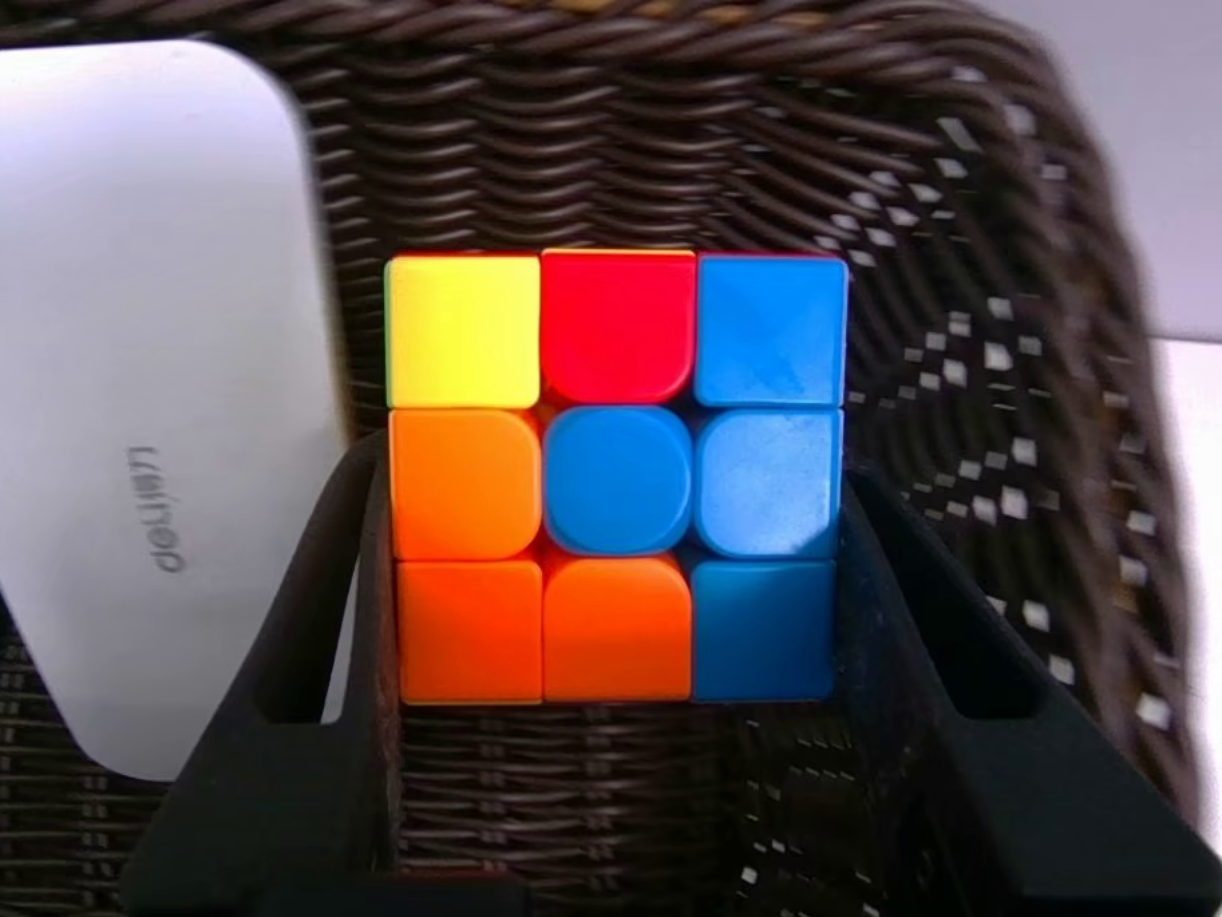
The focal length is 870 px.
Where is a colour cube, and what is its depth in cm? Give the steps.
Location: (617, 379)
Edges: (616, 251), (621, 701)
Apparent size = sqrt((621 - 616)^2 + (701 - 251)^2) = 450 px
True size: about 5.8 cm
Distance = focal length * true size / apparent size = 870 * 5.8 / 450 = 11.2 cm
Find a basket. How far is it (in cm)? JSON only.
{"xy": [861, 131], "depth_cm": 13.6}
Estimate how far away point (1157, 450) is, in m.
0.114
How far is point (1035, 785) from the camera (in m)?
0.075
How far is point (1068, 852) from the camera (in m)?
0.069
